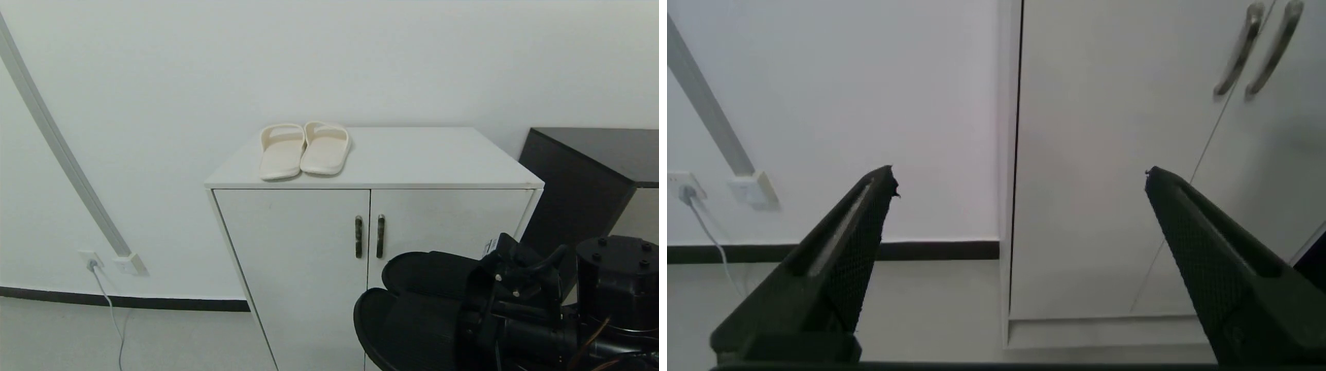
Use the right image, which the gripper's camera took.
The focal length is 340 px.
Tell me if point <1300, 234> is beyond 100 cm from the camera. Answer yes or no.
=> No.
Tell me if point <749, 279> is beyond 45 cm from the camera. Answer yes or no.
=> Yes.
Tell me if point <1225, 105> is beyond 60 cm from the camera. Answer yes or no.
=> No.
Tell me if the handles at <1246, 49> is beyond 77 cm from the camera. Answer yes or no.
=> No.
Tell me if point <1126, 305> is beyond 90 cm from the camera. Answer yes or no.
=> No.
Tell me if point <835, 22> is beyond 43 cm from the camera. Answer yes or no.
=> Yes.
